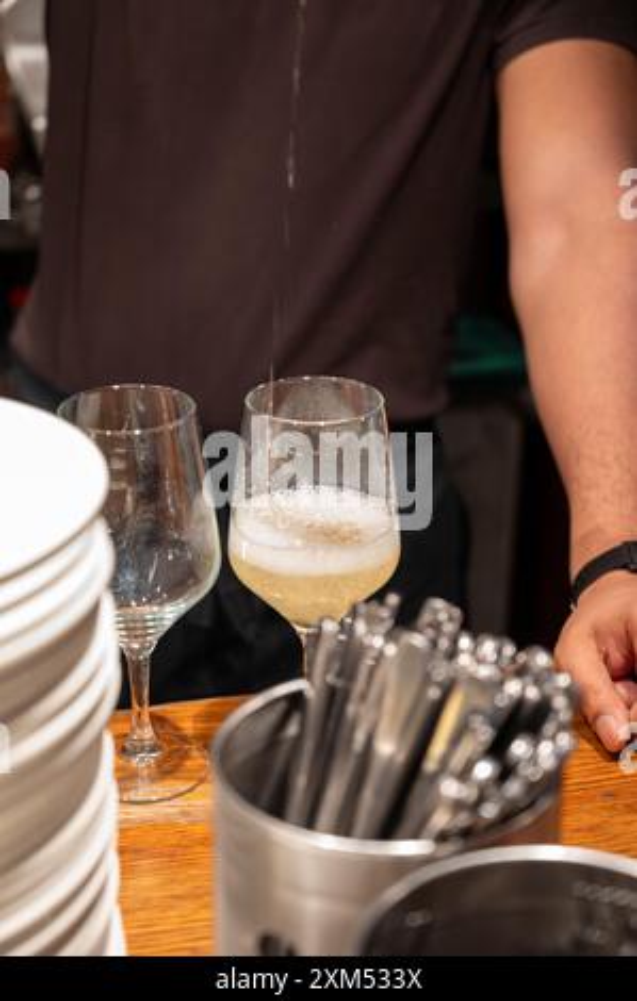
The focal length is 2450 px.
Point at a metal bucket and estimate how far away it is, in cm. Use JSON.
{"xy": [299, 861], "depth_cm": 93.2}
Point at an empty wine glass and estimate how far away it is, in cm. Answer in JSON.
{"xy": [152, 556], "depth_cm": 133.7}
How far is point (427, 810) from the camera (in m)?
0.950
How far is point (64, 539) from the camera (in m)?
1.010
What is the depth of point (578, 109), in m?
1.876
